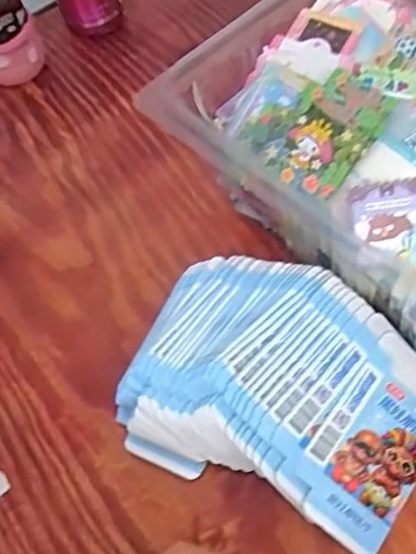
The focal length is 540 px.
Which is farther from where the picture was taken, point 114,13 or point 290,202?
point 114,13

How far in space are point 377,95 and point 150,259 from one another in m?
0.240

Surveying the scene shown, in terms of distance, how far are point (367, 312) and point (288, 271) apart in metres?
0.072

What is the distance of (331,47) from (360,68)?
0.155 feet

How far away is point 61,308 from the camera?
493mm

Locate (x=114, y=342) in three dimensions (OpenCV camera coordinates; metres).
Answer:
(-0.078, 0.058, 0.471)

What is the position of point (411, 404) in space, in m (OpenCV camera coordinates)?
(0.155, 0.098, 0.387)

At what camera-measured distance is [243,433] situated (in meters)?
0.372

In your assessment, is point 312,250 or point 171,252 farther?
point 171,252

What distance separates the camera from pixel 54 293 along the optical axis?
50.2cm

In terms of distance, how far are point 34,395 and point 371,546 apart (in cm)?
28.9

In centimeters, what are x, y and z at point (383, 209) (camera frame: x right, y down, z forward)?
(13.0, -4.9, 38.6)

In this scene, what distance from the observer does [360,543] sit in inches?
13.95

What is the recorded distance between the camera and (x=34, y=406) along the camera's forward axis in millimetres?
452

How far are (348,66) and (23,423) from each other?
0.383 m

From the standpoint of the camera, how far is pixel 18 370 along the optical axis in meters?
0.469

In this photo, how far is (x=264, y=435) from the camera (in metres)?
0.370

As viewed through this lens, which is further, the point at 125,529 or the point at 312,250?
the point at 312,250

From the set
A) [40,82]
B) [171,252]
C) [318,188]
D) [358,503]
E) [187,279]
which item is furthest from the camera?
[40,82]

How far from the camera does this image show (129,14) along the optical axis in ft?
2.201

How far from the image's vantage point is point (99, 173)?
1.894 ft

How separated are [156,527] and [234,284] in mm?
193

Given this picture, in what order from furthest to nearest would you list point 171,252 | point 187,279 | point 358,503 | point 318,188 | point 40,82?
point 40,82
point 171,252
point 187,279
point 318,188
point 358,503
